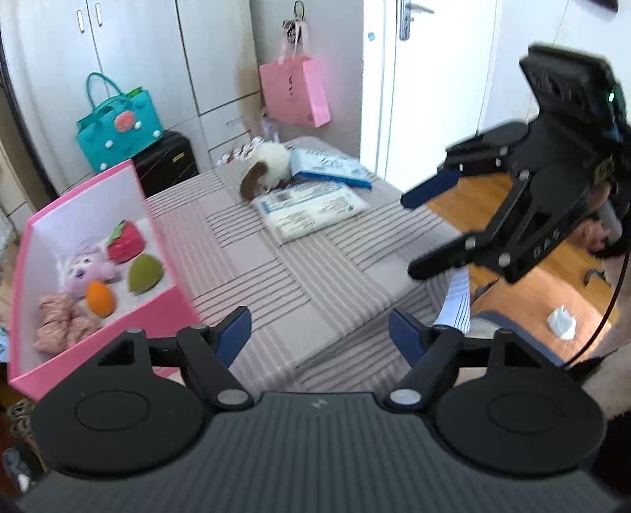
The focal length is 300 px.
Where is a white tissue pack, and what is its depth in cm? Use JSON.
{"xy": [303, 209], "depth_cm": 40.0}
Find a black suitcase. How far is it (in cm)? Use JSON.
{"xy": [167, 163], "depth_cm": 93.1}
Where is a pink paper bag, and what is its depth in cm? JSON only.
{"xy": [294, 93], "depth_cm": 101.2}
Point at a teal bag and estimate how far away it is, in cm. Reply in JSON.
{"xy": [123, 125], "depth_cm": 75.6}
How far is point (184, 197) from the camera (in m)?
0.467
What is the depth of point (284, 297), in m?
0.324
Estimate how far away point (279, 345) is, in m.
0.282
